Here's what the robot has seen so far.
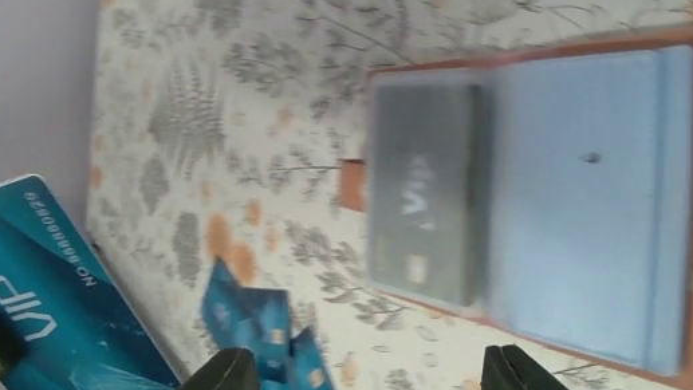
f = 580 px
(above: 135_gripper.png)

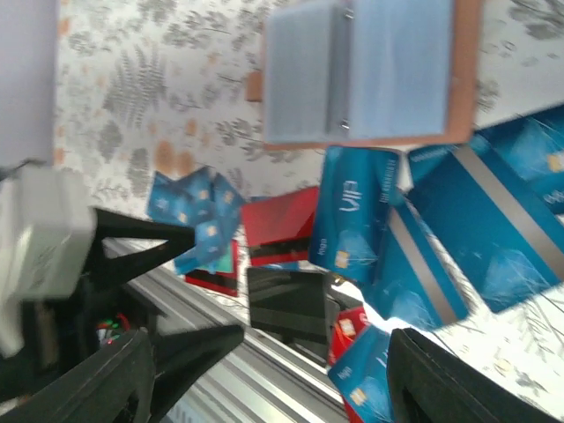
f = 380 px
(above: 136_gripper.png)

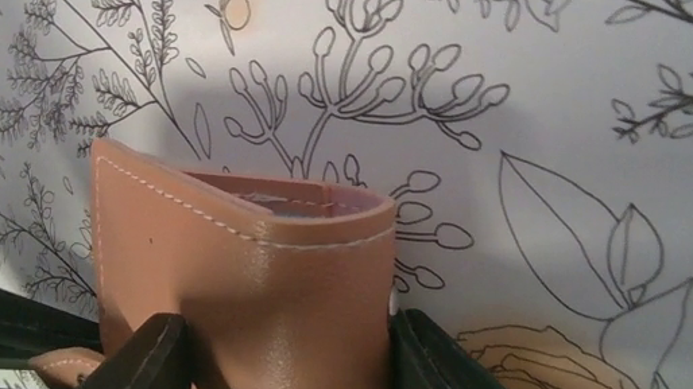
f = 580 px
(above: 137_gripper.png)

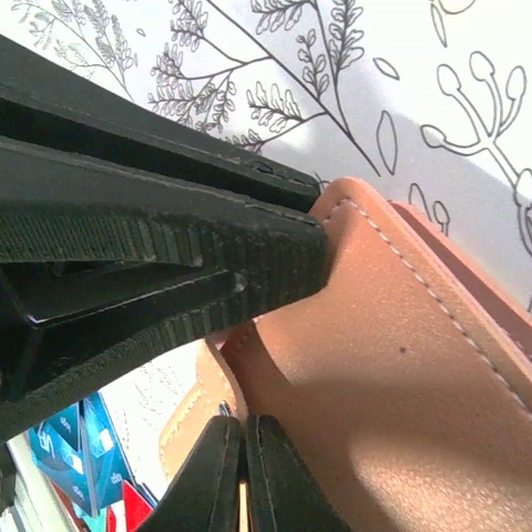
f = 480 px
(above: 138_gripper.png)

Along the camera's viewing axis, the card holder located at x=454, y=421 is 0.070 m out.
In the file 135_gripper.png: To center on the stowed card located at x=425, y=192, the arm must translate right.
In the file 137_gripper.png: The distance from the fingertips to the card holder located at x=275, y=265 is 0.028 m.
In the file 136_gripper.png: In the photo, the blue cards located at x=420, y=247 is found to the right of the gripper.
